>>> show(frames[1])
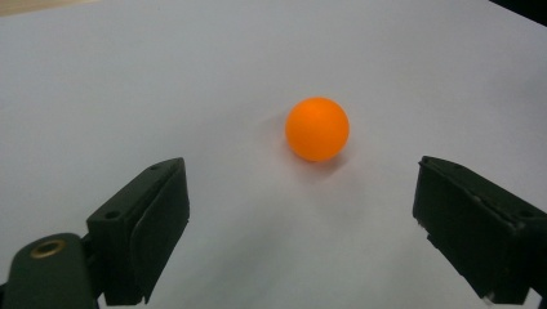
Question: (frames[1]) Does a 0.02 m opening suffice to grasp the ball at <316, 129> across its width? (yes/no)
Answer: No

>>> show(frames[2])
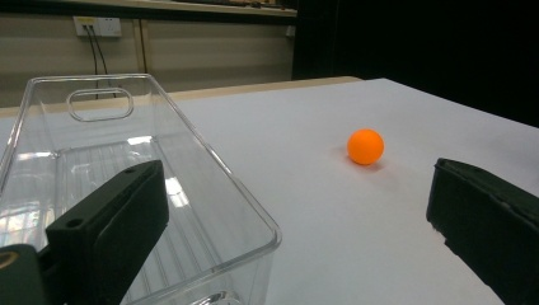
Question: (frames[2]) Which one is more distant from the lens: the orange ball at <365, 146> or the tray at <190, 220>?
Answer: The orange ball

